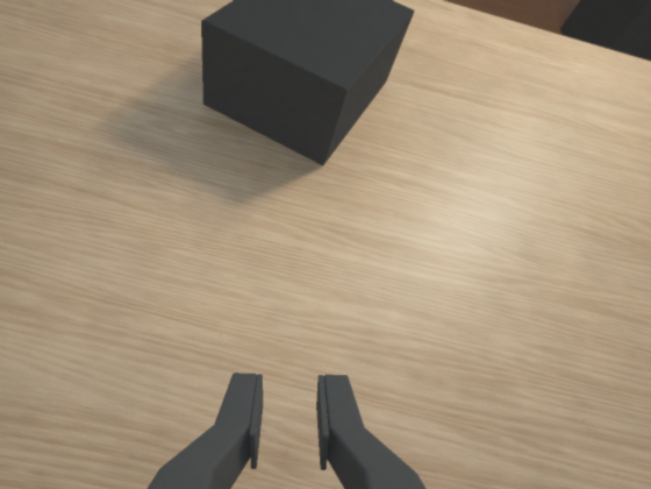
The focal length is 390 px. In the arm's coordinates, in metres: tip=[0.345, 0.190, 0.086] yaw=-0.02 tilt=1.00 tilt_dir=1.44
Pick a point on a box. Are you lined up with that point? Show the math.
Box: at (300, 65)
Going straight down, the gripper lands at: (270, 421)
Gap right in the image ≈ 0.002 m
Gap up in the image ≈ 0.175 m
Image right, in the arm's axes = (cos(yaw), sin(yaw)) = (cos(-0.02), sin(-0.02)) = (1.000, -0.020)
Image up, in the arm's axes = (-sin(yaw), cos(yaw)) = (0.020, 1.000)
Move = gap right × image right + gap up × image up = 0.002 × (1.000, -0.020) + 0.175 × (0.020, 1.000) = (0.005, 0.175) m
New position = tip + move = (0.345, 0.190) + (0.005, 0.175) = (0.350, 0.365) m
Length of the move = √(0.005² + 0.175²) = 0.175 m
Lined up (within 0.02 m)? 0.175 ≥ 0.02, so no
